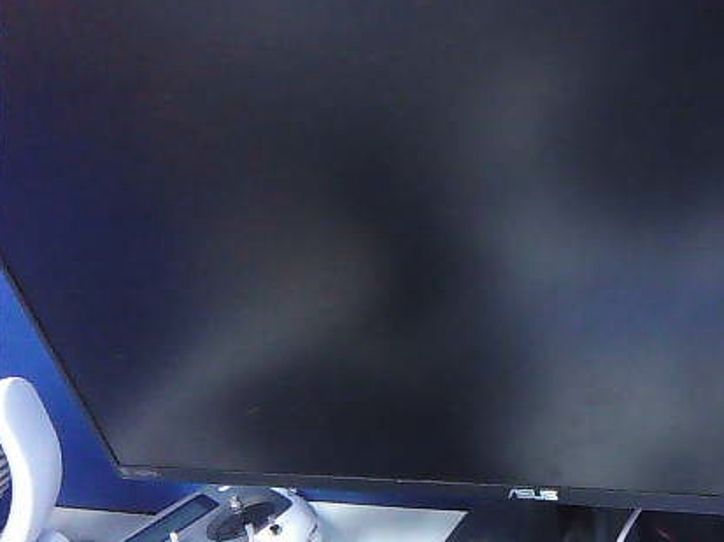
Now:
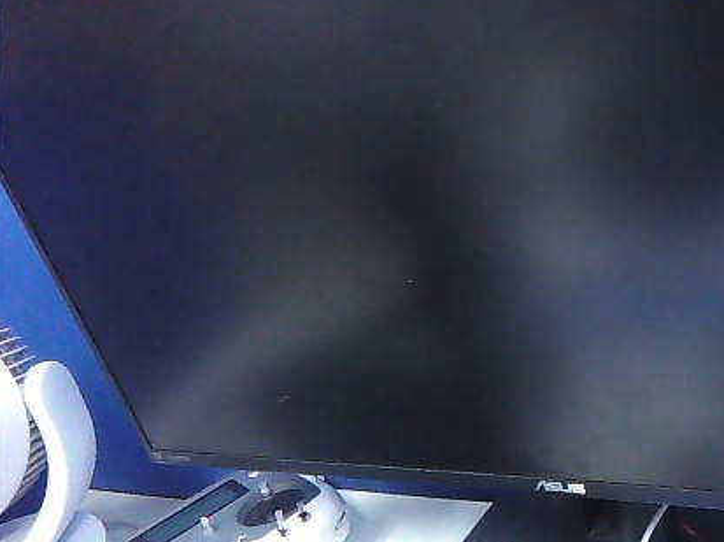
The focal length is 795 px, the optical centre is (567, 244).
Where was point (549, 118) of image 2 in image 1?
[517, 125]
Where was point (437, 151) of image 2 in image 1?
[405, 159]
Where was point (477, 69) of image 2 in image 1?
[444, 77]
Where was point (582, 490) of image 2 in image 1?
[555, 496]
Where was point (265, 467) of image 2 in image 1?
[236, 481]
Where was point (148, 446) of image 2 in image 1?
[114, 461]
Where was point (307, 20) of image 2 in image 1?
[272, 28]
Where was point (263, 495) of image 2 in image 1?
[234, 509]
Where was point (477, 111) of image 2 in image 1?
[445, 119]
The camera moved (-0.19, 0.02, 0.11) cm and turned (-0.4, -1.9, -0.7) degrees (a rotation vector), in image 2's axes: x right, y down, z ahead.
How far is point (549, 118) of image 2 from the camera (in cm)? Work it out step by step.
Same point in image 1: (517, 125)
Lens distortion: small
Without the rotation = (517, 125) rotated by (0.4, 1.9, 0.7) degrees = (545, 119)
Shift in x = 545 - 549 = -4 px, too small to triangulate
Depth by eye ≈ 32.6 cm
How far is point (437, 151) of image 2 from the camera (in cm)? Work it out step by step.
Same point in image 1: (405, 159)
Lens distortion: small
Without the rotation = (405, 159) rotated by (0.4, 1.9, 0.7) degrees = (433, 152)
Shift in x = 433 - 437 = -4 px, too small to triangulate
Depth by eye ≈ 35.2 cm
